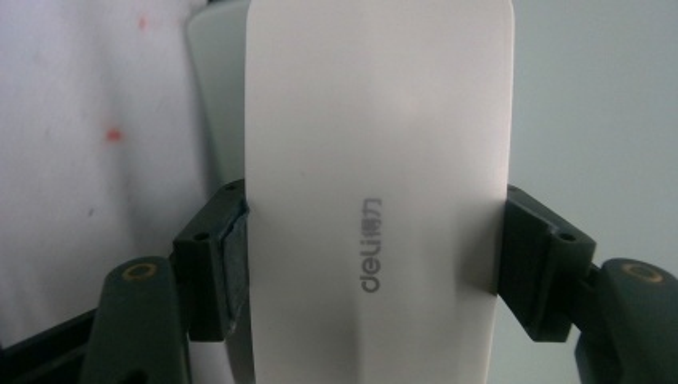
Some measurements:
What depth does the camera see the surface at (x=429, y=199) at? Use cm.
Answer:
8.4
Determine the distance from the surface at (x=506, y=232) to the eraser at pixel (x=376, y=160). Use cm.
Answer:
3.6
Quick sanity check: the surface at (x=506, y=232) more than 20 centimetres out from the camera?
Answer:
no
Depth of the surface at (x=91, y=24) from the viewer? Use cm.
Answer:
8.8
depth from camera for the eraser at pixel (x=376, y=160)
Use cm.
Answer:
8.4
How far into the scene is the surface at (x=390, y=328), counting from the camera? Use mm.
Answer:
88
